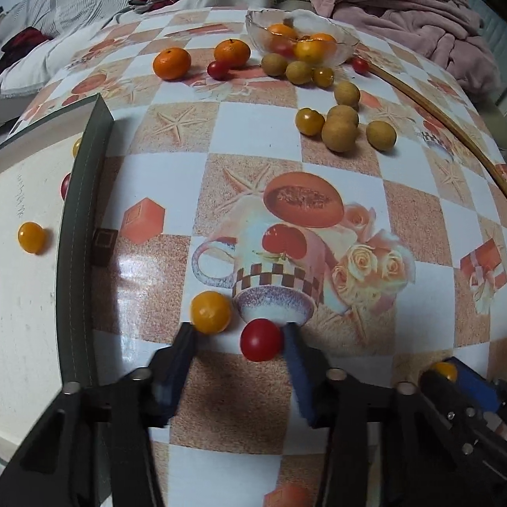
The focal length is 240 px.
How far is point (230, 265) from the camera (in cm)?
13.5
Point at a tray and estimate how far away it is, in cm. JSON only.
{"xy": [80, 233], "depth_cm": 12.4}
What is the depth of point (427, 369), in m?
0.12
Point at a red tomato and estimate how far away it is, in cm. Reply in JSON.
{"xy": [261, 339], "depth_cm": 10.9}
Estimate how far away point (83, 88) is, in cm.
19.0
